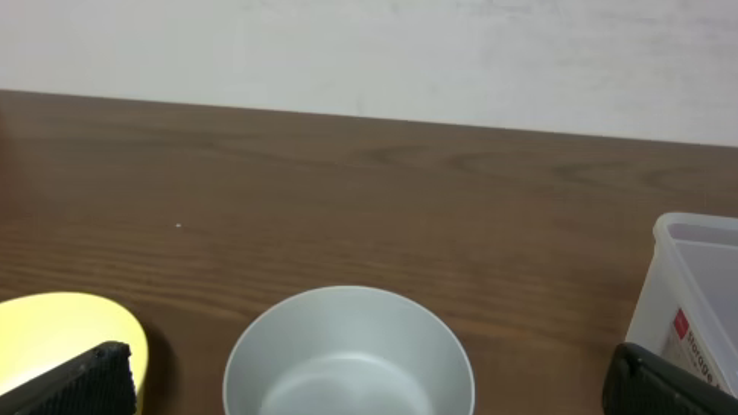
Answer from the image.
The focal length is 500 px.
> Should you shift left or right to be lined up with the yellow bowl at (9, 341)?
Left, judging by the image.
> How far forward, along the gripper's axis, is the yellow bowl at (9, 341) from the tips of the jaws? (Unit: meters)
Still 0.134 meters.
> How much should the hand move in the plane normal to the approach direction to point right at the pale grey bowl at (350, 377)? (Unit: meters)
Go 0.006 meters left and 0.150 meters down.
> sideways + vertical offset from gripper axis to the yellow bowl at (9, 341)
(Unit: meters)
Shift 0.192 meters left and 0.118 meters down.
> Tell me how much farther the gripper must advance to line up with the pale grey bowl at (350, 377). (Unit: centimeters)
14.1 centimeters forward.
